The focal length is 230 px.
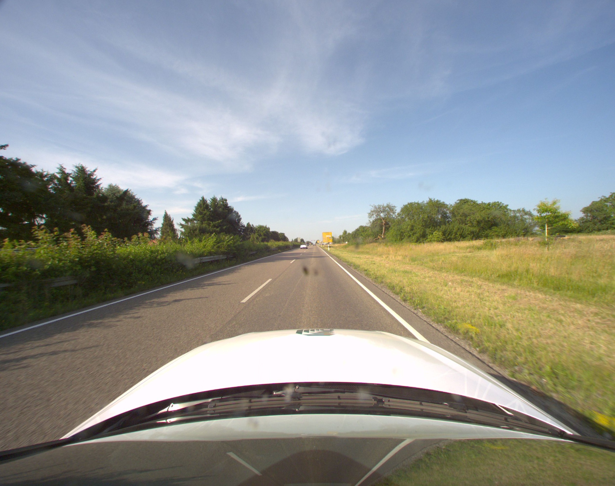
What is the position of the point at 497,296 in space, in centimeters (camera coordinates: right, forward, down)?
(512, 635, 150)

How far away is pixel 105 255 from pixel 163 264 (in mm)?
2448

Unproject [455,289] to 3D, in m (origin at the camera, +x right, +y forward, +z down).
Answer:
(4.53, 7.24, 1.50)

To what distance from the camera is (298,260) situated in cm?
1996

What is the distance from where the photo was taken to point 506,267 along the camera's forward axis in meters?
9.11

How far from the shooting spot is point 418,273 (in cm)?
1091

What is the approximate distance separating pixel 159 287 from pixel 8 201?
21.2 metres

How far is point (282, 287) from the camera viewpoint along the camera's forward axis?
8018mm

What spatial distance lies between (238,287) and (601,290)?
1011cm

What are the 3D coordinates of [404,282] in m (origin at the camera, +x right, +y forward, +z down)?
(3.34, 8.28, 1.44)

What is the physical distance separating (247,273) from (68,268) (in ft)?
21.5

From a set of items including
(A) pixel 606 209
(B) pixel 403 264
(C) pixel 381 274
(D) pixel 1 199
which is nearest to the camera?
(C) pixel 381 274

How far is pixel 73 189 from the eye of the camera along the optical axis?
2859 cm

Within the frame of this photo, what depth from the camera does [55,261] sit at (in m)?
6.08

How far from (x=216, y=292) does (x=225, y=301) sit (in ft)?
4.33

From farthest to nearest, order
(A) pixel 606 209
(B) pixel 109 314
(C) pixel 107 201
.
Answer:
1. (A) pixel 606 209
2. (C) pixel 107 201
3. (B) pixel 109 314

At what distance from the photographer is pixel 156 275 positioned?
30.6ft

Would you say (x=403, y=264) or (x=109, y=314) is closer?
(x=109, y=314)

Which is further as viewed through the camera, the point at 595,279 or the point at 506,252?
the point at 506,252

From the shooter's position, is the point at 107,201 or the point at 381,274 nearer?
the point at 381,274

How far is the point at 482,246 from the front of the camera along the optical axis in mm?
23136

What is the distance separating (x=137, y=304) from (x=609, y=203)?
113 m

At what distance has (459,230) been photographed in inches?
1616
